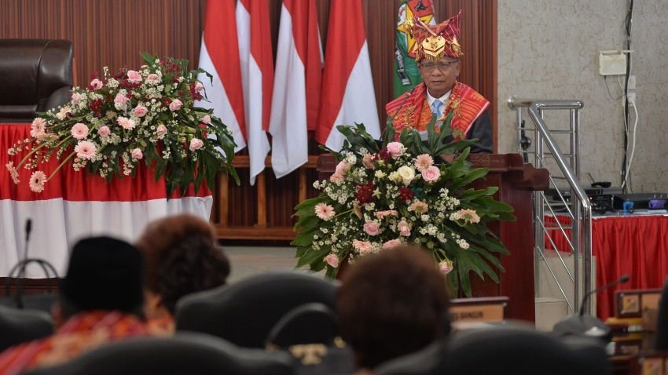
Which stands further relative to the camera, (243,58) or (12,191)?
(243,58)

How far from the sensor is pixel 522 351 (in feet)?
11.5

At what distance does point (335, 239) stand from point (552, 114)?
27.3 feet

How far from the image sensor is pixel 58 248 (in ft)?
33.1

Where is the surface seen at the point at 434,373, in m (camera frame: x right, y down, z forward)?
(0.17, 0.31, 3.36)

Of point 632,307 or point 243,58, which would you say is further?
point 243,58

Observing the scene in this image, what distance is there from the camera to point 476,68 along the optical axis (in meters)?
16.6

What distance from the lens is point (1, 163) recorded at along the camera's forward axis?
10219 millimetres

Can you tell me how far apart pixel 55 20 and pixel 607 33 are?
4.71 metres

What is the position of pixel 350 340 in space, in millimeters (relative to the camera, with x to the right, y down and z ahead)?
(29, 271, 3543)

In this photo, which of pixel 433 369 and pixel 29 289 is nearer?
pixel 433 369

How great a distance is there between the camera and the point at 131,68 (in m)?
16.7

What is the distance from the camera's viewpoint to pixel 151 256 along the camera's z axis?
4.75 meters

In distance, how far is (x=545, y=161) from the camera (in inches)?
653

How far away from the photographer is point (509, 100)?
16.0 meters

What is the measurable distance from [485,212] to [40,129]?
8.12 ft

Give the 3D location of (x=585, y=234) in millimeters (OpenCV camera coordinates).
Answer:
(1462, 277, 11625)

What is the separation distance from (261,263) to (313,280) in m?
10.1

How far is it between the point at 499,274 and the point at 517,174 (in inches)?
18.7

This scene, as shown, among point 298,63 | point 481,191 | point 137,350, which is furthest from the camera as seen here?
point 298,63

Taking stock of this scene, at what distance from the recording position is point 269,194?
1709 centimetres

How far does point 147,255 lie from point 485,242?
14.4ft

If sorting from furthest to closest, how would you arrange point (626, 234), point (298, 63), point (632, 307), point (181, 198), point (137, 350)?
point (298, 63)
point (626, 234)
point (181, 198)
point (632, 307)
point (137, 350)
